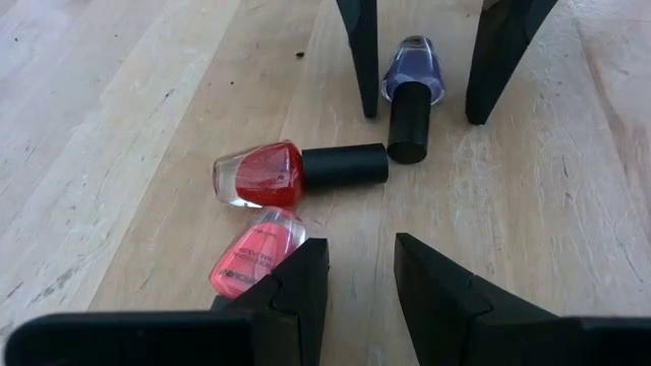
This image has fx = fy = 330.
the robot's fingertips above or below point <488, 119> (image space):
below
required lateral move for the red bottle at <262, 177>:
left
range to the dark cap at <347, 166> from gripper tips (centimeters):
2.9
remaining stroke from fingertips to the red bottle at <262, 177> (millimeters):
14
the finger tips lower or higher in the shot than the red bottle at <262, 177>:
lower
